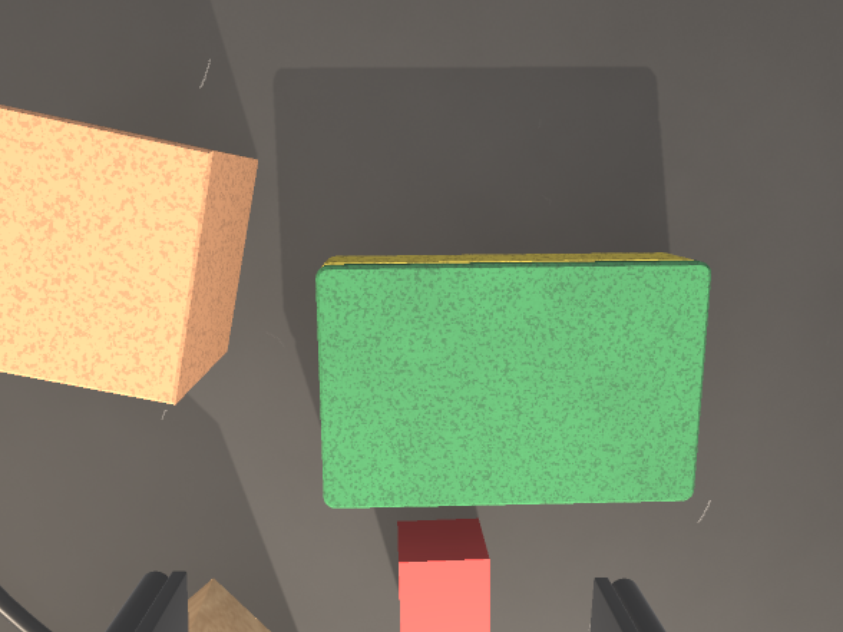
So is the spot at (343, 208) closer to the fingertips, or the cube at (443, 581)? The cube at (443, 581) is the closer one.
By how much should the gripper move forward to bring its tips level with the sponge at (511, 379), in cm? Still 9.7 centimeters.
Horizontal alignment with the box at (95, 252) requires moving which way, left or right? The answer is left.
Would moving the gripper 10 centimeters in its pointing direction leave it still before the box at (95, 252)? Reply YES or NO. NO
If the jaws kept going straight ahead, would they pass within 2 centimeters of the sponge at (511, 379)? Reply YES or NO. NO
